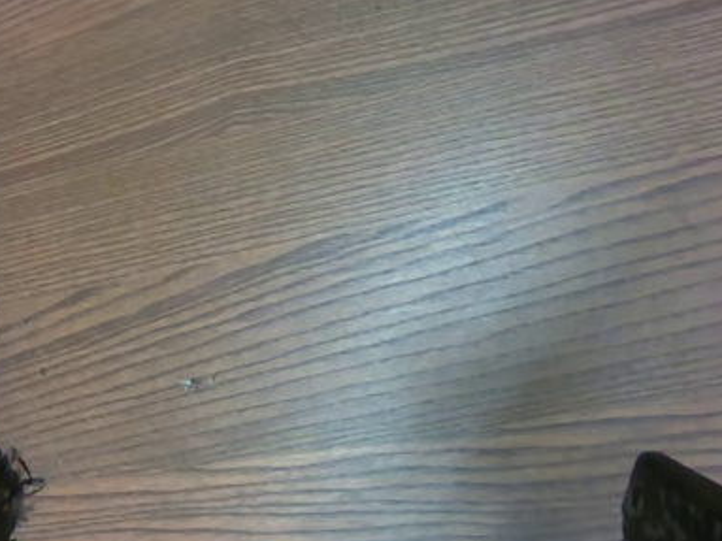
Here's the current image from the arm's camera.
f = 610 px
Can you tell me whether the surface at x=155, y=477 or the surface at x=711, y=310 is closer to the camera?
surface at x=711, y=310

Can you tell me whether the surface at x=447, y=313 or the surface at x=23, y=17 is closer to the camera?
surface at x=447, y=313

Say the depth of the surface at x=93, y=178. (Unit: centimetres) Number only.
39.6

